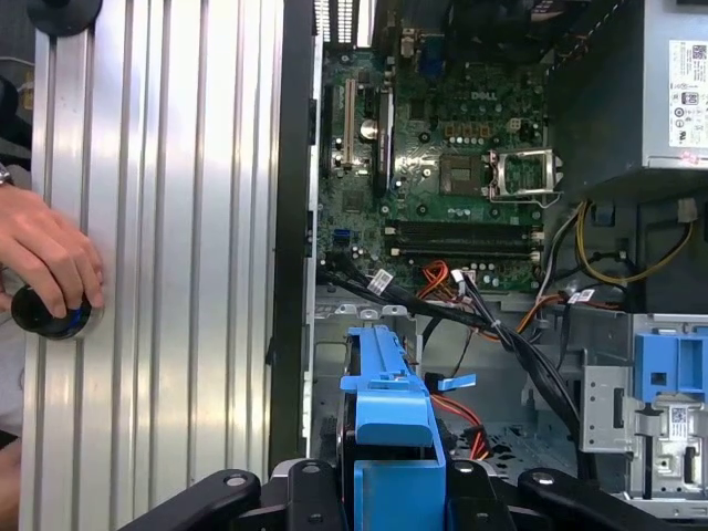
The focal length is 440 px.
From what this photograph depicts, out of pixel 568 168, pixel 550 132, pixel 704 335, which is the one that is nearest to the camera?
pixel 704 335

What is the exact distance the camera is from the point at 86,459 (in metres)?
0.454

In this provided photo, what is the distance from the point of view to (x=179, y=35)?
18.29 inches

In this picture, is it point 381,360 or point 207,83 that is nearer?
point 381,360

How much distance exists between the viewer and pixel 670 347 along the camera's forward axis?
0.973ft

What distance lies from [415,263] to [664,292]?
0.243m

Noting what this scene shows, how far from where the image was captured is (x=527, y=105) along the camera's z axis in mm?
453

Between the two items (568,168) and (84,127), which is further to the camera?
(84,127)

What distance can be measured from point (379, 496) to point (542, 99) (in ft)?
1.519

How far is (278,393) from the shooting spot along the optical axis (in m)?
0.287

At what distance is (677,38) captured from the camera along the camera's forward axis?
1.041 feet

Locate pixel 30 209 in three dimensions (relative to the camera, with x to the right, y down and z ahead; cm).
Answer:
(-30.6, -5.8, 41.5)

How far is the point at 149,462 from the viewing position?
45.7cm

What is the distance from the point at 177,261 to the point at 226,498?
399 millimetres

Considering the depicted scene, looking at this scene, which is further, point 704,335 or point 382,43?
point 382,43

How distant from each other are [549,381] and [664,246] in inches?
7.96

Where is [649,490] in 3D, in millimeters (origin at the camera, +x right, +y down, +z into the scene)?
(213, 157, 310)

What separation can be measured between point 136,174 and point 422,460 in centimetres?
45.3

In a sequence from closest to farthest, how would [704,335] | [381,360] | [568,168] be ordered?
[381,360]
[704,335]
[568,168]

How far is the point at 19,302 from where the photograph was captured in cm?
40.8

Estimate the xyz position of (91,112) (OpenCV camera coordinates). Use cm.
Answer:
(-27.7, -16.9, 46.4)

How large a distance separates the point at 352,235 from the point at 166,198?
7.88 inches

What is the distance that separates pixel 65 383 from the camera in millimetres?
456
